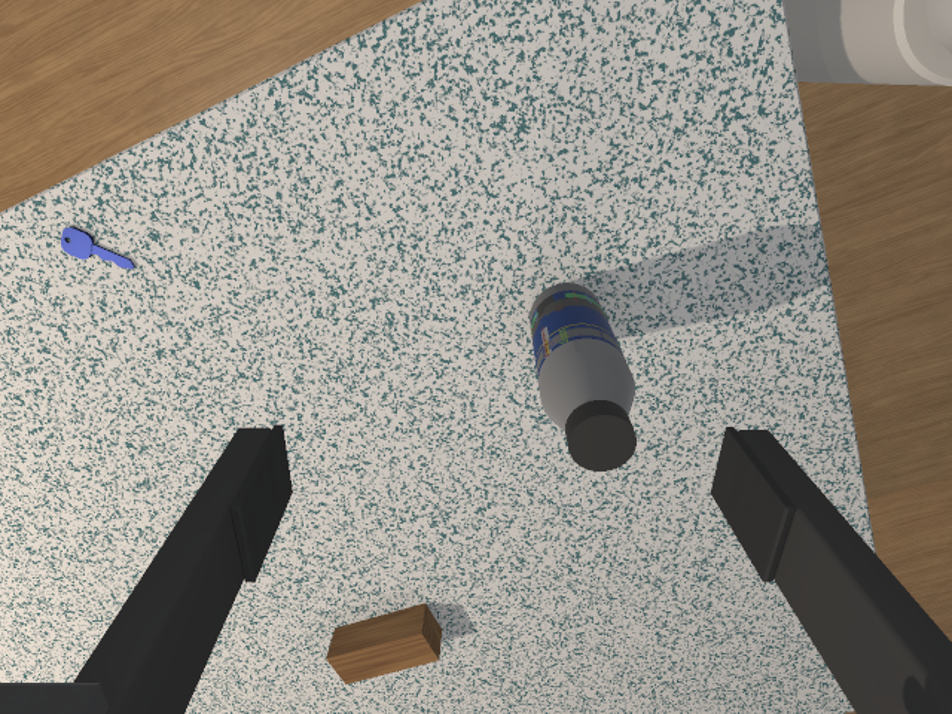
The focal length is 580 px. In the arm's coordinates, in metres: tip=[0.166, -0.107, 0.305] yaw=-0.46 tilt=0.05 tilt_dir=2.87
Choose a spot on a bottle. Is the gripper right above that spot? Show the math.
Bottle: at (583, 377)
Spot straight below the gripper: (498, 222)
Offset right in the picture ≈ 0.041 m
Offset up in the picture ≈ -0.046 m
Picture right, in the arm's axes = (cos(yaw), sin(yaw)) = (cos(-0.46), sin(-0.46)) = (0.896, -0.444)
Picture up, in the arm's axes = (-sin(yaw), cos(yaw)) = (0.444, 0.896)
Move = offset right * picture right + offset up * picture up = 0.041 * (0.896, -0.444) + (-0.046) * (0.444, 0.896) = (0.016, -0.059) m
Goal = tip + move = (0.166, -0.107) + (0.016, -0.059) = (0.182, -0.166) m
Distance to move = sqrt(0.016^2 + (-0.059)^2) = 0.061 m
Lined up (within 0.02 m)? 0.061 >= 0.02, so no
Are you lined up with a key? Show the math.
Key: at (88, 247)
Spot straight below the gripper: (498, 222)
Offset right in the picture ≈ -0.264 m
Offset up in the picture ≈ -0.021 m
Picture right, in the arm's axes = (cos(yaw), sin(yaw)) = (cos(-0.46), sin(-0.46)) = (0.896, -0.444)
Picture up, in the arm's axes = (-sin(yaw), cos(yaw)) = (0.444, 0.896)
Move = offset right * picture right + offset up * picture up = -0.264 * (0.896, -0.444) + (-0.021) * (0.444, 0.896) = (-0.246, 0.098) m
Goal = tip + move = (0.166, -0.107) + (-0.246, 0.098) = (-0.080, -0.009) m
Distance to move = sqrt((-0.246)^2 + 0.098^2) = 0.265 m
Lined up (within 0.02 m)? 0.265 >= 0.02, so no
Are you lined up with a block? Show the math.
Block: at (386, 644)
Spot straight below the gripper: (498, 222)
Offset right in the picture ≈ -0.085 m
Offset up in the picture ≈ -0.350 m
Picture right, in the arm's axes = (cos(yaw), sin(yaw)) = (cos(-0.46), sin(-0.46)) = (0.896, -0.444)
Picture up, in the arm's axes = (-sin(yaw), cos(yaw)) = (0.444, 0.896)
Move = offset right * picture right + offset up * picture up = -0.085 * (0.896, -0.444) + (-0.350) * (0.444, 0.896) = (-0.232, -0.276) m
Goal = tip + move = (0.166, -0.107) + (-0.232, -0.276) = (-0.066, -0.383) m
Distance to move = sqrt((-0.232)^2 + (-0.276)^2) = 0.361 m
Lined up (within 0.02 m)? 0.361 >= 0.02, so no
